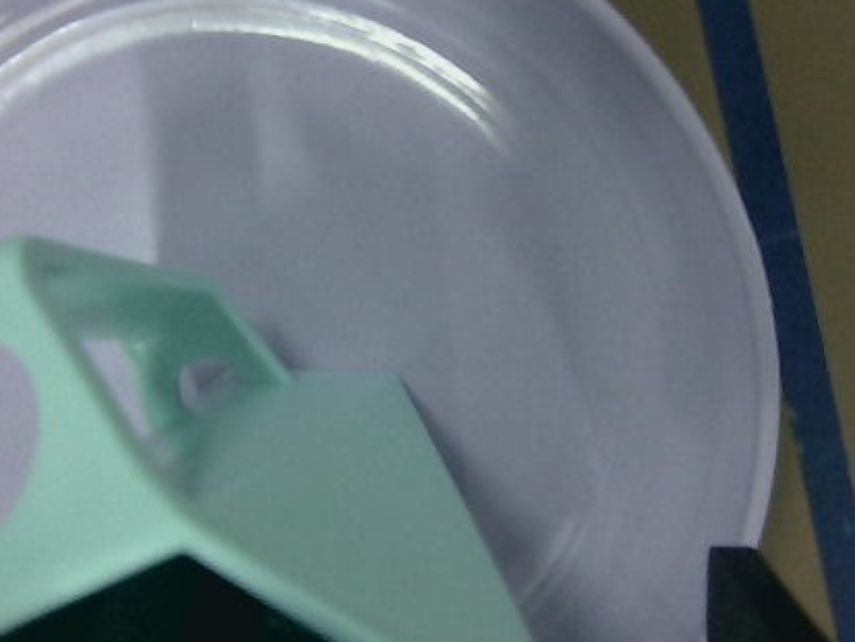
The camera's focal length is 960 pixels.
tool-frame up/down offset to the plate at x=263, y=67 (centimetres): up by 8.8
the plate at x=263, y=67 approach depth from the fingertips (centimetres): 3.2
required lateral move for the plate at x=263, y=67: left
